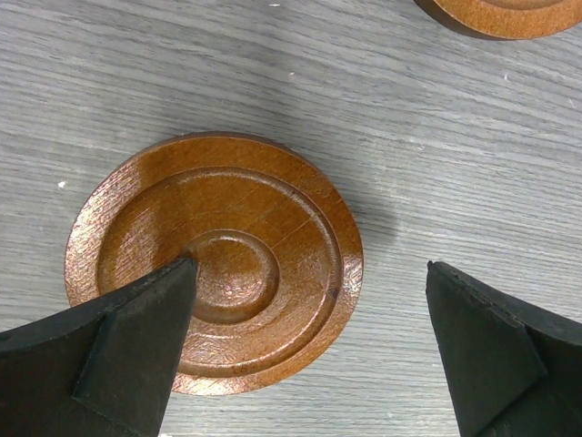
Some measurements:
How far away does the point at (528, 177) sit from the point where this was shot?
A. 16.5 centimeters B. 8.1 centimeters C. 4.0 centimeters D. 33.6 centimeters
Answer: A. 16.5 centimeters
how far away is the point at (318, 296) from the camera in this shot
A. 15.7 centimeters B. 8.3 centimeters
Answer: A. 15.7 centimeters
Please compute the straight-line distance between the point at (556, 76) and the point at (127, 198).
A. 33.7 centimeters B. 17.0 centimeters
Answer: B. 17.0 centimeters
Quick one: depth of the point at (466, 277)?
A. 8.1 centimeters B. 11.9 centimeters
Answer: B. 11.9 centimeters
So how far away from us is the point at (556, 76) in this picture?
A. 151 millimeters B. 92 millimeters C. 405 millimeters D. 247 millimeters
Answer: A. 151 millimeters
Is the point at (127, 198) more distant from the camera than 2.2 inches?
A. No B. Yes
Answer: B. Yes
